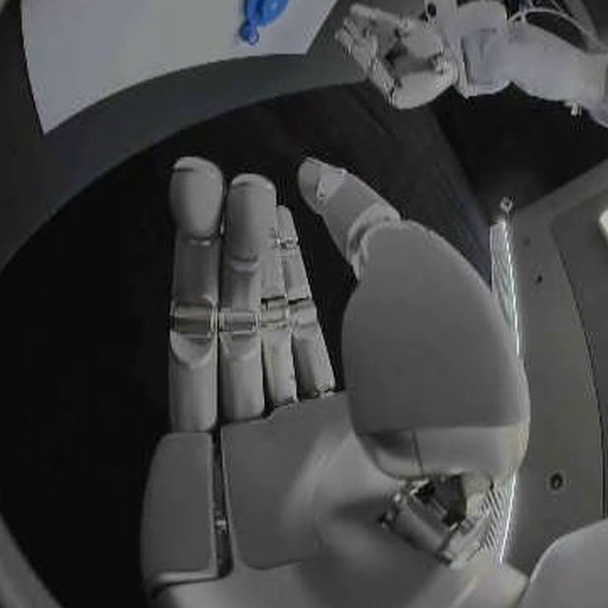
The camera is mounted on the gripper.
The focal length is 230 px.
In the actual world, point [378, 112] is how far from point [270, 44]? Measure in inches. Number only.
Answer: 47.2
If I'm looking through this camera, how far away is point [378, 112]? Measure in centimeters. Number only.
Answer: 111.2
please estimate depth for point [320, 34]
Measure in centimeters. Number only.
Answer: 28.3
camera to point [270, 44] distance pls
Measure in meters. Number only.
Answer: 0.231
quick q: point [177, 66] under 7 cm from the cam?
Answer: no
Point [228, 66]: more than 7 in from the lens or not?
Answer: yes
